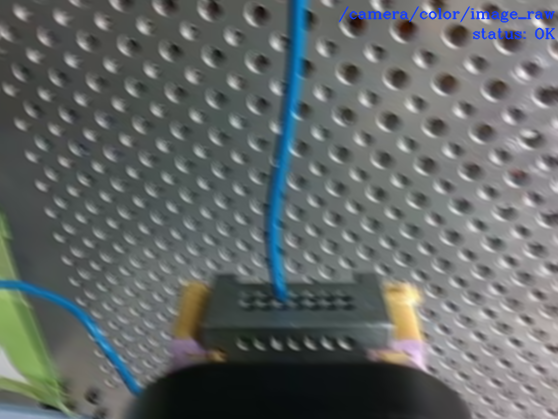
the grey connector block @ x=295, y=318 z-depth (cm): 11.1
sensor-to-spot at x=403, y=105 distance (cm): 22.8
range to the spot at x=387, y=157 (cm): 24.8
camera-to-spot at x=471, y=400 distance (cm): 34.1
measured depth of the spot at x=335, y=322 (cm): 10.9
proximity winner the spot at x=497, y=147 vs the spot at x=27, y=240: spot at x=497, y=147
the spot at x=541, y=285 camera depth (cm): 27.0
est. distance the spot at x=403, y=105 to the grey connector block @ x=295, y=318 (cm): 14.5
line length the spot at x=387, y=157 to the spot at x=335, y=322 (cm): 15.2
